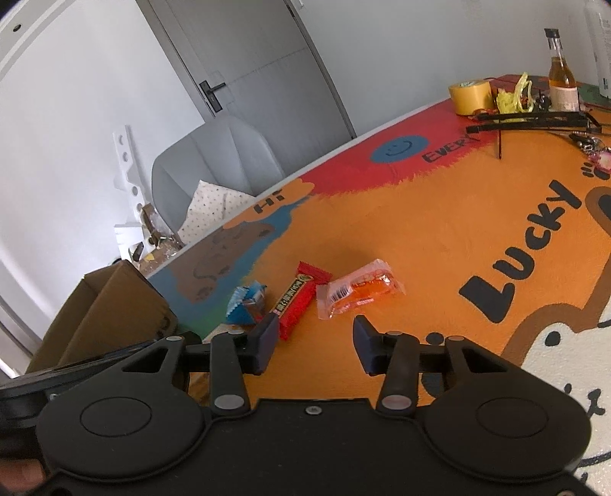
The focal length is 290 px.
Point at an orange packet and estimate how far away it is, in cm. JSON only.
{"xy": [359, 288], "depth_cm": 20.1}
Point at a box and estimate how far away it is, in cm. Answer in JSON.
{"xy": [113, 310], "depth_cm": 22.4}
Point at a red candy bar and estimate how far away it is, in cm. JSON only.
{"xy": [300, 293], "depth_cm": 23.2}
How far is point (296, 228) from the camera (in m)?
0.352
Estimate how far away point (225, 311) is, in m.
0.288
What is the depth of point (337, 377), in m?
0.178
